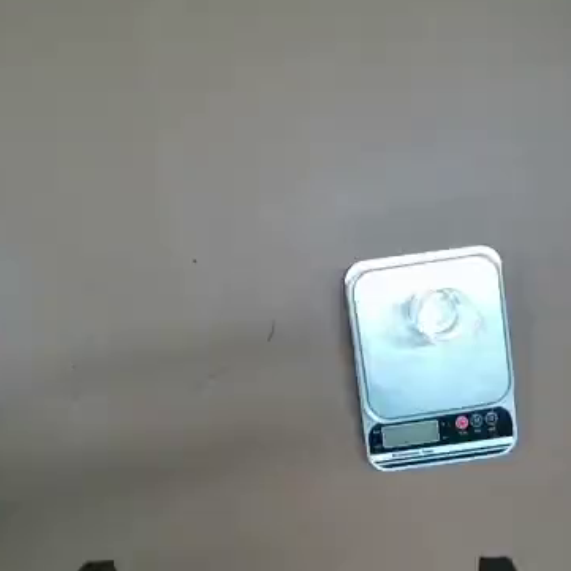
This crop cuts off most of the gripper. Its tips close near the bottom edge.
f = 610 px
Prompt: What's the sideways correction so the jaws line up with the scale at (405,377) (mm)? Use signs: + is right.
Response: 71

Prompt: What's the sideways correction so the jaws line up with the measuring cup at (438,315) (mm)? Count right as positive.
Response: 100

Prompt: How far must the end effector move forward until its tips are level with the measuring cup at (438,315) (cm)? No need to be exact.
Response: 41

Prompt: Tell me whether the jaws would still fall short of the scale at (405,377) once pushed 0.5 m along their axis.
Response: Nope

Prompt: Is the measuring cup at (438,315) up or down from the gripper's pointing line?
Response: up

